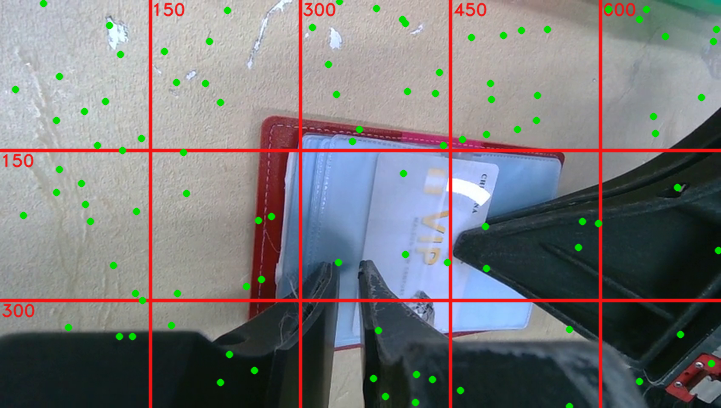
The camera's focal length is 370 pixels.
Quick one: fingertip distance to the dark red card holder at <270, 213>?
38 mm

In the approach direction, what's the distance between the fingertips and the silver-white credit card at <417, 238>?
18 mm

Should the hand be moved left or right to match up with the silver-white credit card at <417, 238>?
Right

